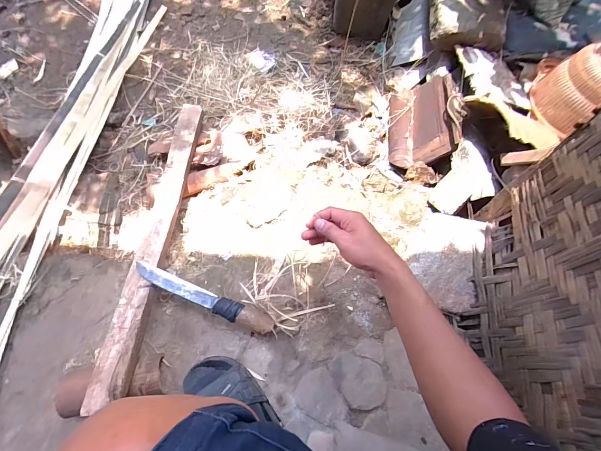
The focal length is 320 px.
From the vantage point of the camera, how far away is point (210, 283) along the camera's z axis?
2.394 ft

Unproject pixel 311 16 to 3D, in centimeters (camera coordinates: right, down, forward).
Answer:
(4.0, -74.2, 113.2)

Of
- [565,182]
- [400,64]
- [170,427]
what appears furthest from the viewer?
[400,64]

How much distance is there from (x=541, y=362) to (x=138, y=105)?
117.9 cm

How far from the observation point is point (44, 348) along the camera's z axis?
2.170ft

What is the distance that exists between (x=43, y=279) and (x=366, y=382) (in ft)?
2.460

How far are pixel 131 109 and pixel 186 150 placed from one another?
32.0 cm

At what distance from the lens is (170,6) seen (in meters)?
1.169

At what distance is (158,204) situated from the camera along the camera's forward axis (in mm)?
772

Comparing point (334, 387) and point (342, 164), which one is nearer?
point (334, 387)

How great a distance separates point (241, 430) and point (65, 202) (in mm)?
846

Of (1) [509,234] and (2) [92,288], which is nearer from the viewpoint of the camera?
(1) [509,234]

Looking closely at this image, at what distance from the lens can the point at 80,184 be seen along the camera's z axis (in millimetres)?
874

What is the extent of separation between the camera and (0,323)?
0.676 meters

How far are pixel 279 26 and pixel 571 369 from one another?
1216 millimetres

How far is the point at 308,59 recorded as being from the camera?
1.069m

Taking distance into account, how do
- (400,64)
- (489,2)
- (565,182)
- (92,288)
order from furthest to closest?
(400,64) → (489,2) → (92,288) → (565,182)

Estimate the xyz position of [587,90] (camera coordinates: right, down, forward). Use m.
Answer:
(0.635, -0.299, 0.708)

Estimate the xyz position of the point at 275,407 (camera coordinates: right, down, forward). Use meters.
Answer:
(-0.049, 0.362, 0.635)

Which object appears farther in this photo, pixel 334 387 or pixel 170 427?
pixel 334 387

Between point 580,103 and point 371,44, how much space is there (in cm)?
63.9

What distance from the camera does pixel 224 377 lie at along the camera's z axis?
60.7cm

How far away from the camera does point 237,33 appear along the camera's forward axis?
3.643 feet
